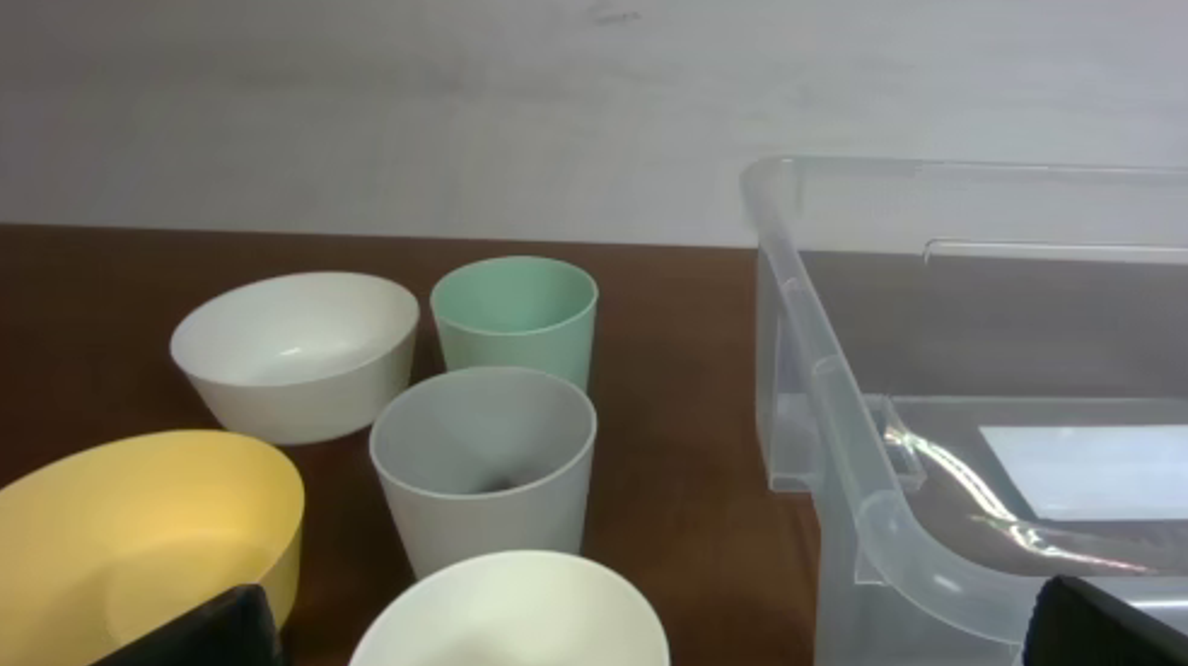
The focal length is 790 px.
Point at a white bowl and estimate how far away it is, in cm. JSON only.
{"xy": [293, 353], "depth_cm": 44.7}
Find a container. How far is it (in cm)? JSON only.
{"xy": [1099, 358], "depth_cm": 43.1}
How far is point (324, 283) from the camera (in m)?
0.454
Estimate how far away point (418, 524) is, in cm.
25.4
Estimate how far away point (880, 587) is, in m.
0.152
